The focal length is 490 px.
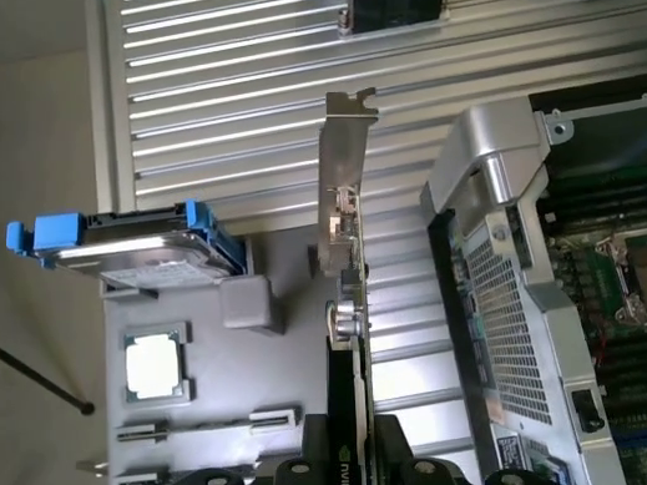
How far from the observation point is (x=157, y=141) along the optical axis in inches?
18.44

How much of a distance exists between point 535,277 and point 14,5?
4.916 ft

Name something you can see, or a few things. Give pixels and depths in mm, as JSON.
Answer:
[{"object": "grey parts tray", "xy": [222, 372], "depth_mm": 408}, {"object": "gpu", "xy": [348, 314], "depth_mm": 154}]

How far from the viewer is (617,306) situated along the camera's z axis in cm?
39.1

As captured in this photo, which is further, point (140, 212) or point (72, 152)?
point (72, 152)

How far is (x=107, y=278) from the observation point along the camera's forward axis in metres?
0.351

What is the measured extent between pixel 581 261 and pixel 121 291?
0.369 metres

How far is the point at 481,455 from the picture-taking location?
37.5 cm

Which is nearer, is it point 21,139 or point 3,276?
point 3,276

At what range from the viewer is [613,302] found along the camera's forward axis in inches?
15.42

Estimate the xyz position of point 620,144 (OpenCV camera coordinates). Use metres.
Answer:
(0.215, -0.071, 0.357)

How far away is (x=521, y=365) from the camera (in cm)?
28.9

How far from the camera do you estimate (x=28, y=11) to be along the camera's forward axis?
1285 millimetres

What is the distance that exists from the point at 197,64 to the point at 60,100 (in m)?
1.191

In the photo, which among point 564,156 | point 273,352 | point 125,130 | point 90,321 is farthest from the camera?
point 90,321

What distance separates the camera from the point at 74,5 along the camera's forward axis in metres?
1.288

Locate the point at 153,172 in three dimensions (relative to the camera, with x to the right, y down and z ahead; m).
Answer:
(-0.162, -0.067, 0.466)

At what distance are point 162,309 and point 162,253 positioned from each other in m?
0.135
